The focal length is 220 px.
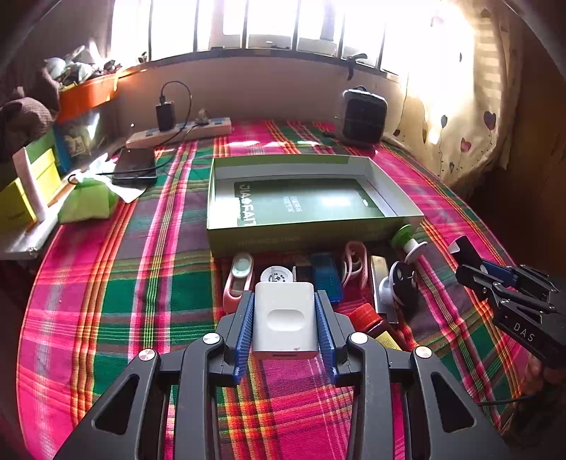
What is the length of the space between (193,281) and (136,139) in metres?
0.415

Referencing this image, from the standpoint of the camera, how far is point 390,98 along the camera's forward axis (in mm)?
550

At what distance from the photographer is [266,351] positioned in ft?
0.293

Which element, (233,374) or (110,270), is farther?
(110,270)

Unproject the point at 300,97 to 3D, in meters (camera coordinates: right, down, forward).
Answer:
(0.053, -0.415, 0.533)

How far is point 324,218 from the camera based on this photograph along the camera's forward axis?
250 mm

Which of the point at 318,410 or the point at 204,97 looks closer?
the point at 318,410

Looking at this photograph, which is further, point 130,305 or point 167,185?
point 167,185

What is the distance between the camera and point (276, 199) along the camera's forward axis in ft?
0.879

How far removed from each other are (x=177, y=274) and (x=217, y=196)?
0.120m

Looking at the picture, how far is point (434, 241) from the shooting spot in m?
0.244

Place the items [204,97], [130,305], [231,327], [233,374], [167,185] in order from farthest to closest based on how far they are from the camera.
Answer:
[204,97], [167,185], [130,305], [231,327], [233,374]

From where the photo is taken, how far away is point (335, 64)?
0.471 meters

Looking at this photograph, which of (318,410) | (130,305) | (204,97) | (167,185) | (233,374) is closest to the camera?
(233,374)

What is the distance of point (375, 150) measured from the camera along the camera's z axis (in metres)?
0.466

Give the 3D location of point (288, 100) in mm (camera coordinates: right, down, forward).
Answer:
(18, -402, 536)

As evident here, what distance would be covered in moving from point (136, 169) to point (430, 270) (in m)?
0.432

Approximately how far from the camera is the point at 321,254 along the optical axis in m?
0.194

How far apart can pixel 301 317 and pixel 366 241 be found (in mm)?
156

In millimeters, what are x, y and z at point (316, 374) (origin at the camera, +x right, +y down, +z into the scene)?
(24, 94, 132)

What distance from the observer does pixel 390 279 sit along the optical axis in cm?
17.0

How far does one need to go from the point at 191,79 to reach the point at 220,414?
27.05 inches

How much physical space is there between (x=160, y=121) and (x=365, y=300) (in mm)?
518
